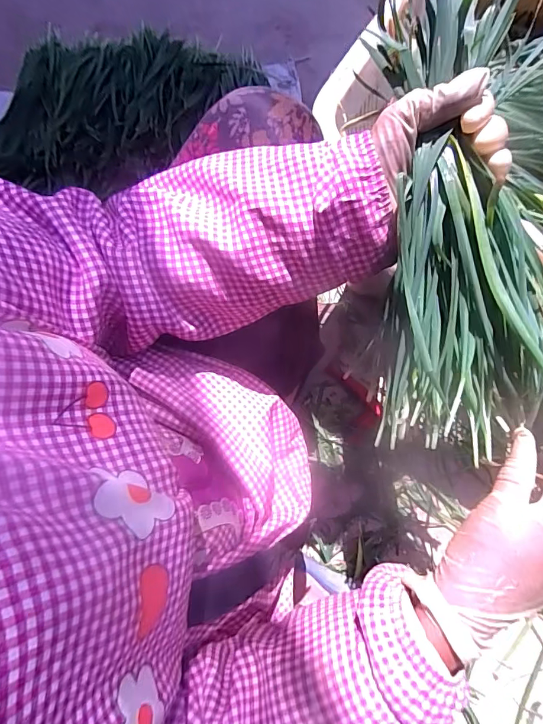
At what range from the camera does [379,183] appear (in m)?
0.264

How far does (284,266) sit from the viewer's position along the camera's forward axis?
12.06 inches

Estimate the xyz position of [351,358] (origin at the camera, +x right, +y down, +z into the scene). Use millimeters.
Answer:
(139, -8, 692)

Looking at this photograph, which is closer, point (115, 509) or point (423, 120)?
point (115, 509)

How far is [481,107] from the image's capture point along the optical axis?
0.243 m

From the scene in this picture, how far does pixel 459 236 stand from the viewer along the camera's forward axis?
0.254 m

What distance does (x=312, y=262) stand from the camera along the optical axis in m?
0.299

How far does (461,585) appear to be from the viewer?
0.230 m

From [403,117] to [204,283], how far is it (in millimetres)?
175

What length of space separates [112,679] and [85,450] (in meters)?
0.105

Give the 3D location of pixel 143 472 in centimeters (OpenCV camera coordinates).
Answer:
(-7.1, 6.3, 25.7)

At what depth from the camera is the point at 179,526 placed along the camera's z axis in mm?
252

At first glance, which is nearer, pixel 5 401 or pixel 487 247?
pixel 5 401

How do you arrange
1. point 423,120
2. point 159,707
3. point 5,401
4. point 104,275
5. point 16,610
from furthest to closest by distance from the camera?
point 104,275, point 423,120, point 159,707, point 5,401, point 16,610

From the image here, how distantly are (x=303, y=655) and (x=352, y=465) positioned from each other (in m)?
0.406

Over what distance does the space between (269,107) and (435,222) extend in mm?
168

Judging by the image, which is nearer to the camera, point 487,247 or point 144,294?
point 487,247

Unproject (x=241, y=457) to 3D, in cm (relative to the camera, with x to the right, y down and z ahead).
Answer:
(-2.1, 7.5, 34.5)

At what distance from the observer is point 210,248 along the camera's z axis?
299mm

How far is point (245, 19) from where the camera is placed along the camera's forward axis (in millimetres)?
945

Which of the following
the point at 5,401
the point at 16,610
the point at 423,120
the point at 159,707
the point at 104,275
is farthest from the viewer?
the point at 104,275

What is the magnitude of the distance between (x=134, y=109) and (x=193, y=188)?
515mm

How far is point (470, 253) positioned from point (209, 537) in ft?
0.874
